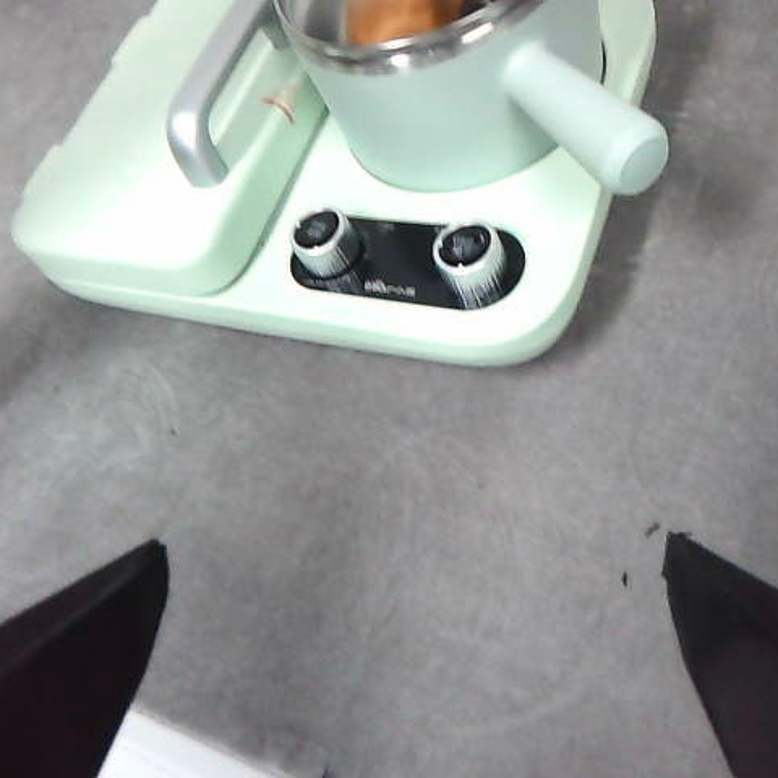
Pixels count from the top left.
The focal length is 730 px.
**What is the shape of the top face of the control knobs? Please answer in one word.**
Round

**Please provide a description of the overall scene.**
A pale green countertop cooking appliance with two control knobs rests on a grey surface. A matching pot with a thick side handle sits on its right side, and a lid with a silver handle covers its left side. Two dark gripper fingers are visible at the lower corners of the view.

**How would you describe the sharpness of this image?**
The image is somewhat soft and grainy, with little fine detail visible.

**Could you estimate how far the spot at (449, 114) is from the camera in inches? Number only.**
13.7

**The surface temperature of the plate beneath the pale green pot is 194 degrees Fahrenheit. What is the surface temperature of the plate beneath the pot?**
The surface temperature of the plate beneath the pot is 194 degrees Fahrenheit.

**State the lateral offset of the spot at (449, 114) with respect to the gripper tips. Measure in inches. Number only. Use signs: + is left.**
-0.7

